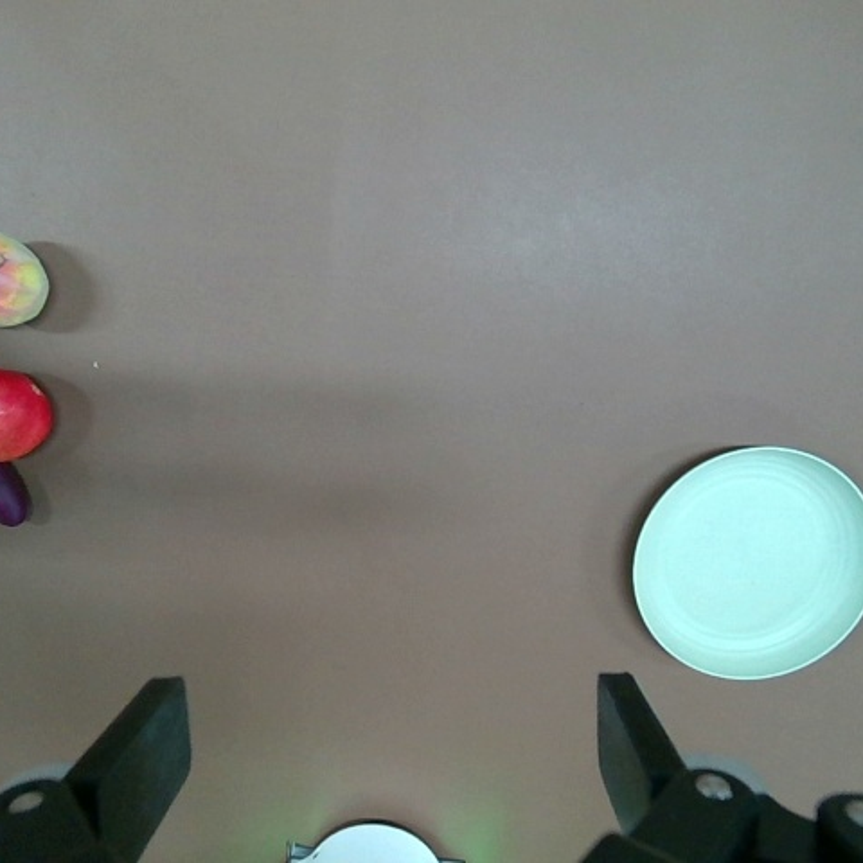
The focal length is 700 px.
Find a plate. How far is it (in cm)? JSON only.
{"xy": [761, 547], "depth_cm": 64.8}
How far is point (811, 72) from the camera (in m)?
0.566
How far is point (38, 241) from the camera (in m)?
0.608
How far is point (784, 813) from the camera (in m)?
0.107
